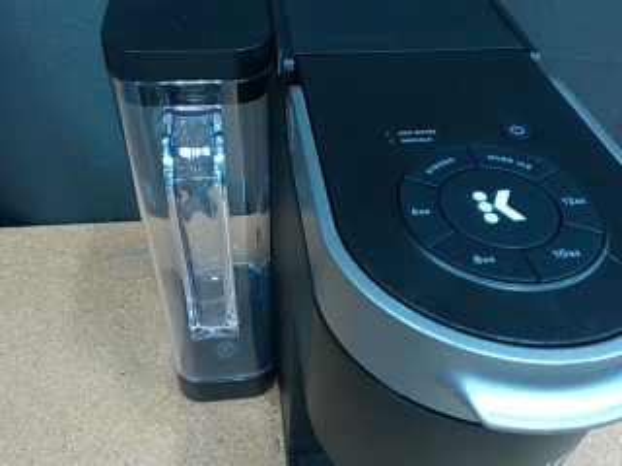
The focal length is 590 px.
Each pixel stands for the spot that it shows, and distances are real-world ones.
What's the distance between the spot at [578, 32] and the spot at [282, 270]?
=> approx 35.2 cm
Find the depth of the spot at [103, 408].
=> Approximately 47.0 cm.
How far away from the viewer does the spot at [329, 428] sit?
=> It's about 23.7 cm away.
